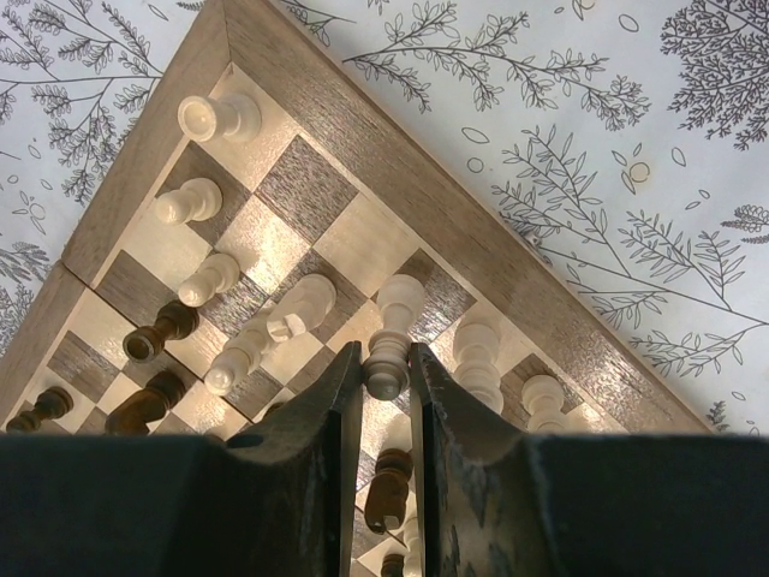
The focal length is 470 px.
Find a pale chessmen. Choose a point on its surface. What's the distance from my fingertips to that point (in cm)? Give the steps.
Where the fingertips would meet: at (383, 355), depth ≈ 14.9 cm
Pale chessmen: at (401, 293), depth ≈ 17.4 cm
Ahead = object depth - fingertip depth = 17.4 - 14.9 = 2.5 cm
Right of the fingertips ≈ 0.6 cm
Down from the fingertips ≈ -1.9 cm
Distance = sqrt(ahead^2 + right^2 + down^2) = sqrt(2.5^2 + 0.6^2 + (-1.9)^2) = 3.2 cm
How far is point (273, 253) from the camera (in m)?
0.19
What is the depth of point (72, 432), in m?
0.25
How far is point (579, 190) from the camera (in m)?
0.18
